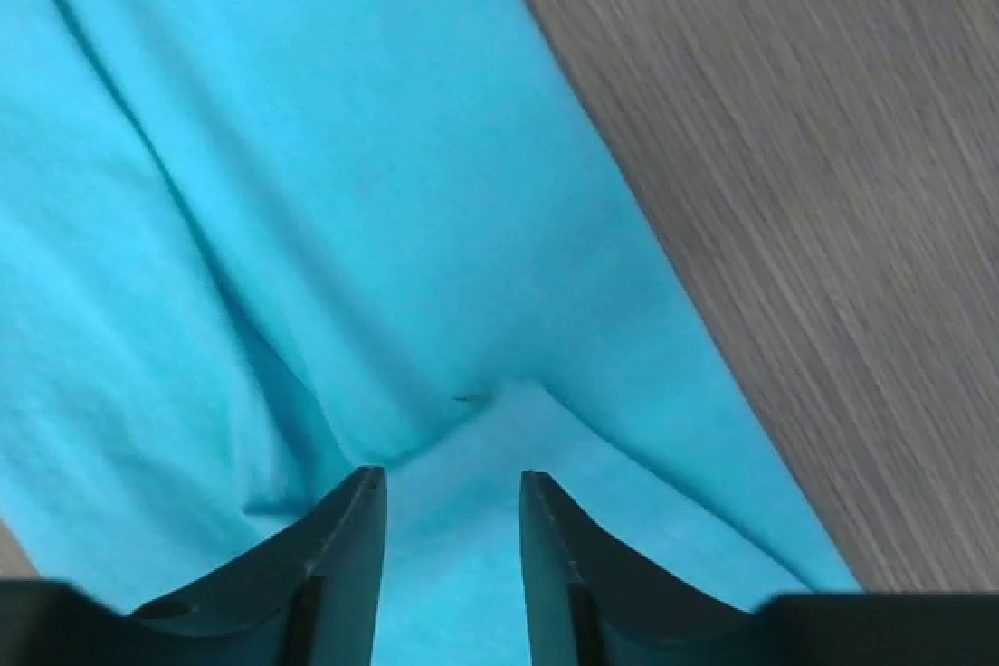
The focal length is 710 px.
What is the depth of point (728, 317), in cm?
21.1
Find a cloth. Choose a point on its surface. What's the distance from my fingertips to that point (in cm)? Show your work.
Where the fingertips would meet: at (449, 486), depth ~ 14.9 cm
Cloth: at (236, 234), depth ~ 19.2 cm
Forward = object depth - fingertip depth = 19.2 - 14.9 = 4.3 cm
Right of the fingertips ~ -5.9 cm
Down from the fingertips ~ -6.3 cm
Distance = sqrt(forward**2 + right**2 + down**2) = sqrt(4.3**2 + (-5.9)**2 + (-6.3)**2) = 9.6 cm
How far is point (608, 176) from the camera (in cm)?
19.9
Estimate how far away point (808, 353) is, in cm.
21.4
